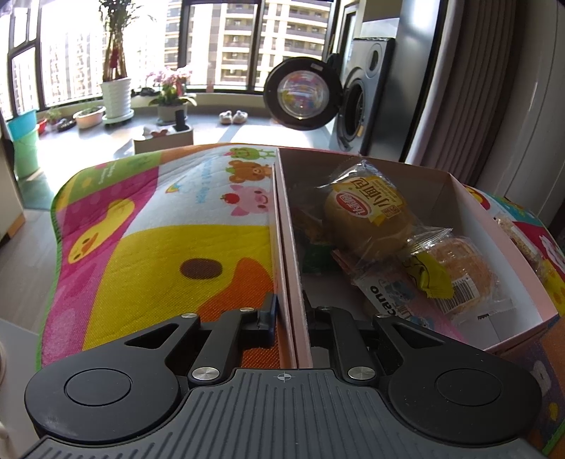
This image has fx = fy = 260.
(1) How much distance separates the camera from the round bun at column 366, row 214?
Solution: about 178 millimeters
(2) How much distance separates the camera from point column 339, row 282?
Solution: about 209 millimeters
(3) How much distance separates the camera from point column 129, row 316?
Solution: about 156 millimeters
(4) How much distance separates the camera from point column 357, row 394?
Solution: about 50 millimeters
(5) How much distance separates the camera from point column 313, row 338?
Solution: about 94 millimeters
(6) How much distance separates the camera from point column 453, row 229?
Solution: about 244 millimeters
